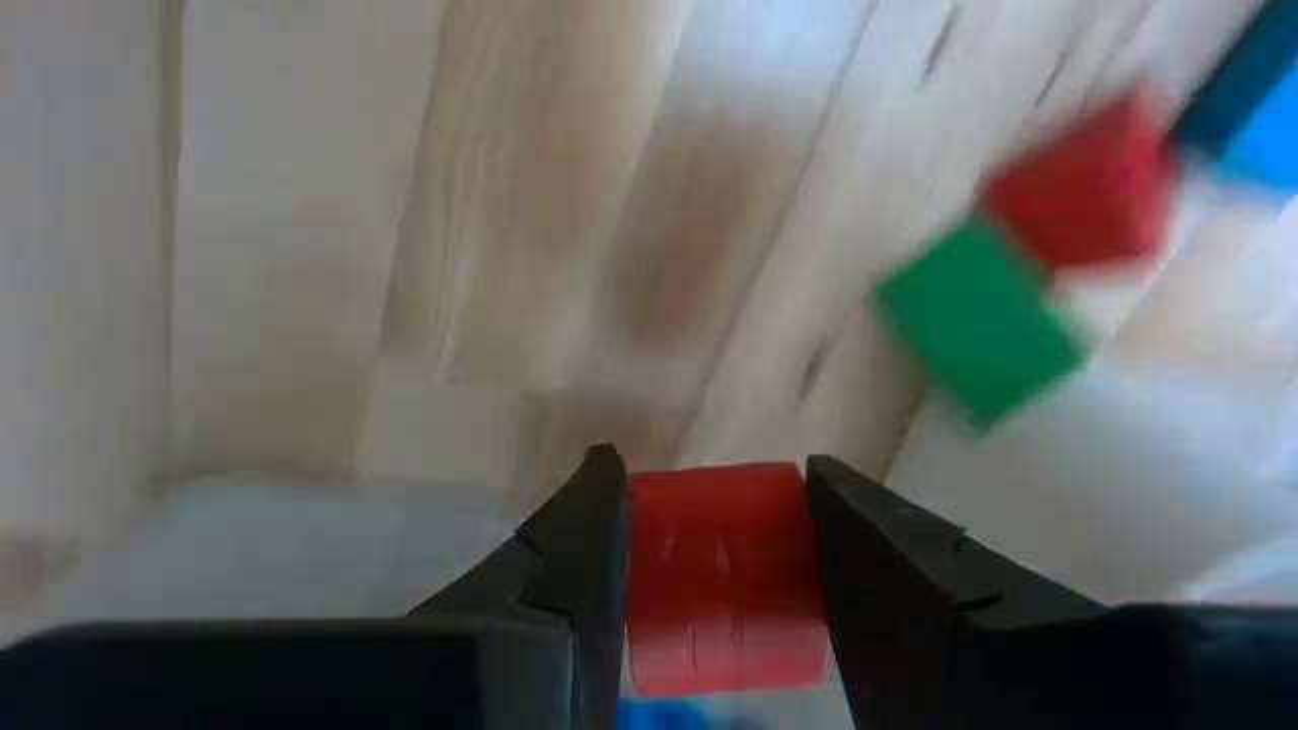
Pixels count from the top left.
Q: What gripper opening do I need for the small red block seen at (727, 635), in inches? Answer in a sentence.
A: In reality, the small red block seen at (727, 635) is 1 inch wide.
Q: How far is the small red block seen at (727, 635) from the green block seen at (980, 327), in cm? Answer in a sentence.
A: The 3D distance between the small red block seen at (727, 635) and the green block seen at (980, 327) comes to 9 centimeters.
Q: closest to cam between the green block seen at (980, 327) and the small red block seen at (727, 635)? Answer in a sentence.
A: Depth-wise, of the green block seen at (980, 327) and the small red block seen at (727, 635), the nearer is the small red block.
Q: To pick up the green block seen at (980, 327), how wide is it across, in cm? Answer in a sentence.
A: The breadth of the green block seen at (980, 327) is about 3 centimeters.
